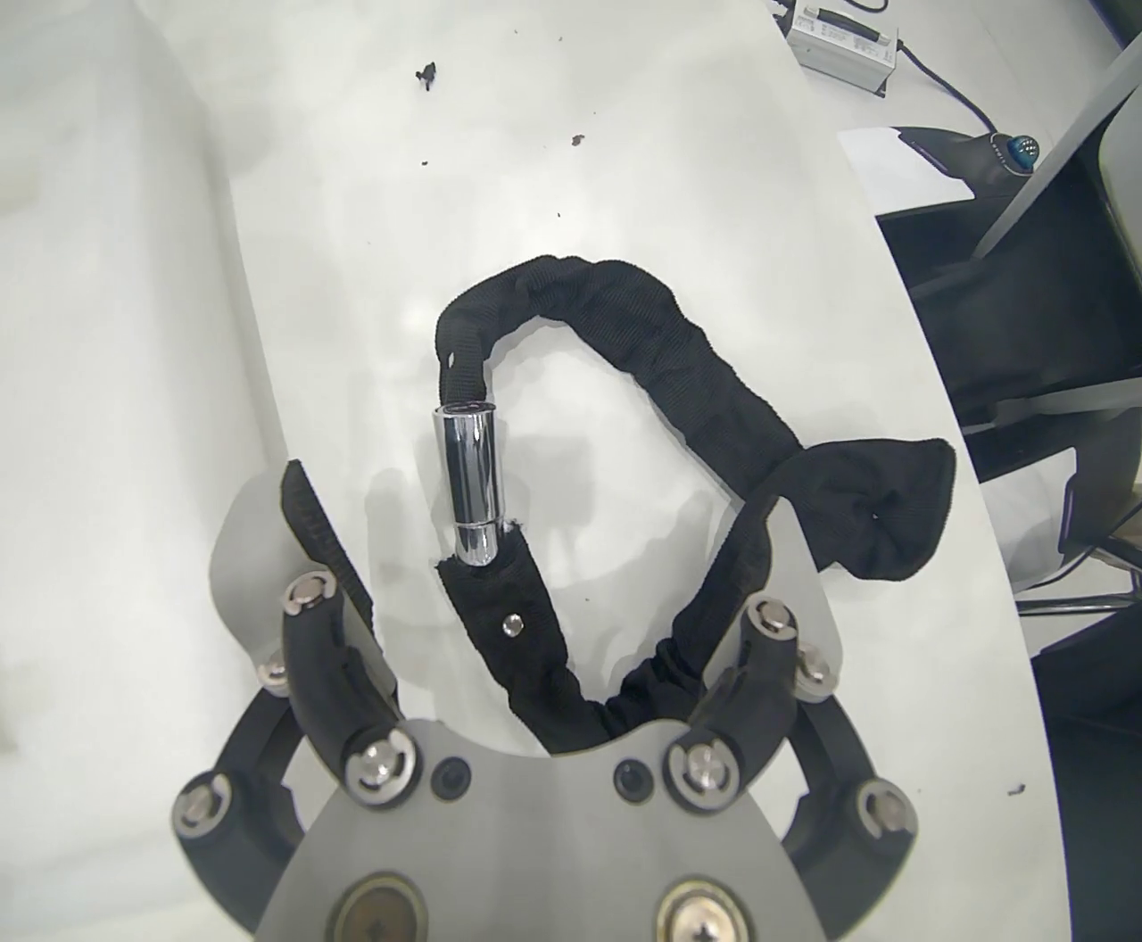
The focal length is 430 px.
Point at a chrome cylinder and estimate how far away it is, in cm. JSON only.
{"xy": [466, 430], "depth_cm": 12.1}
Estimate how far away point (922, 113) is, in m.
0.87
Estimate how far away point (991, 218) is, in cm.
45.5
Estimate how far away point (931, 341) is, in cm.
48.4
